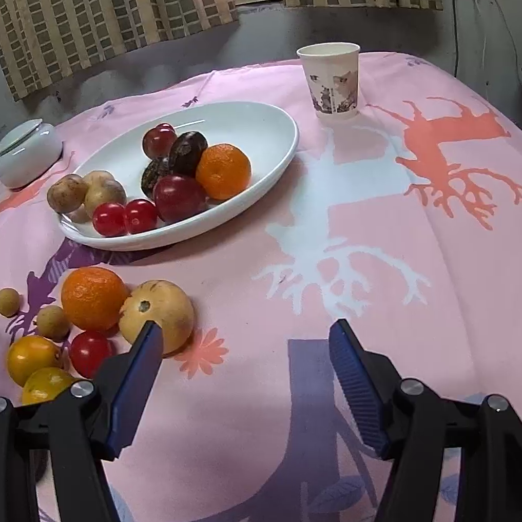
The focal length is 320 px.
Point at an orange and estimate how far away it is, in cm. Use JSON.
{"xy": [225, 170], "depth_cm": 23.8}
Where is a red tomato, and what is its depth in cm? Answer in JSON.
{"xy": [91, 346], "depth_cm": 16.8}
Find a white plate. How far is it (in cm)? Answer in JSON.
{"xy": [258, 129], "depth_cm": 33.1}
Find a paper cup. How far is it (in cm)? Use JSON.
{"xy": [330, 64], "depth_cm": 28.5}
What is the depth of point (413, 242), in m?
0.189
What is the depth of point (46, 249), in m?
0.283
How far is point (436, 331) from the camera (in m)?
0.146
